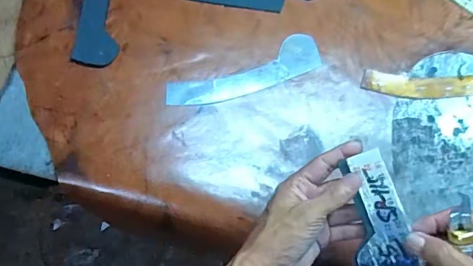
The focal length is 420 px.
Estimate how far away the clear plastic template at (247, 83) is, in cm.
53.0
